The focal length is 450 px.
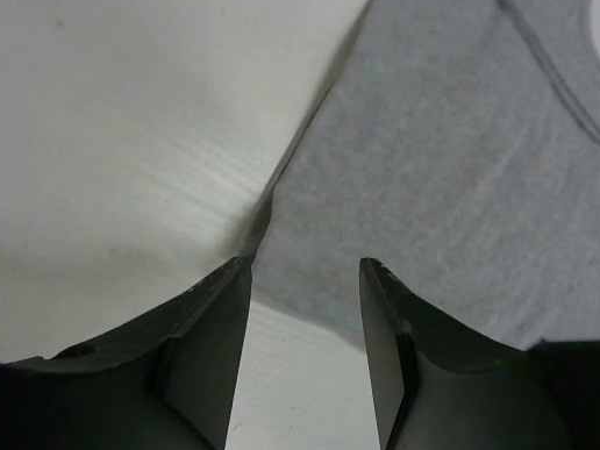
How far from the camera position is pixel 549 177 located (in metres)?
0.327

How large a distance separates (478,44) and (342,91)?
0.114 m

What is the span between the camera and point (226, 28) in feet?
0.669

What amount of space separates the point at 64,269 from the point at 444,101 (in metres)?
0.222

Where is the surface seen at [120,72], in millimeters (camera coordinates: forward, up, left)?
(184, 62, 72)

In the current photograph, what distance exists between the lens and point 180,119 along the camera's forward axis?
196mm

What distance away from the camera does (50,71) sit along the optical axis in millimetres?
172

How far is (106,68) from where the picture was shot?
18.1 cm

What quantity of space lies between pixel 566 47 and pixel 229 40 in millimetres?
270

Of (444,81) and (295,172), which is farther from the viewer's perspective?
(444,81)

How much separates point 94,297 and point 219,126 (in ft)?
0.291

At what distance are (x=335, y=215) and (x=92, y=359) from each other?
0.582ft

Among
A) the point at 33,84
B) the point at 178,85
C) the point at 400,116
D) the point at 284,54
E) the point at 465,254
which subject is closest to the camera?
the point at 33,84

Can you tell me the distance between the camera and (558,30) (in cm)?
32.4

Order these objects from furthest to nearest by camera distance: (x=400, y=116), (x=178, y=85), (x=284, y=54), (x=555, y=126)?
(x=555, y=126)
(x=400, y=116)
(x=284, y=54)
(x=178, y=85)

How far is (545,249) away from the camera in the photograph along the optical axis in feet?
1.079

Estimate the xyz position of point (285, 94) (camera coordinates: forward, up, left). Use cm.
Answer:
(22.0, 6.3, 0.7)

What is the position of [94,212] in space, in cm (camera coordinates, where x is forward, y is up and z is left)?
(18.2, 0.5, 8.1)

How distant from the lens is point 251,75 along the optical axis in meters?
0.211

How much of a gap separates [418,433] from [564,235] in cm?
32.8

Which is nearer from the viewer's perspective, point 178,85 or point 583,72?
point 178,85

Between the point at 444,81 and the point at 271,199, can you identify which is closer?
the point at 271,199

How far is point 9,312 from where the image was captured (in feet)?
0.559
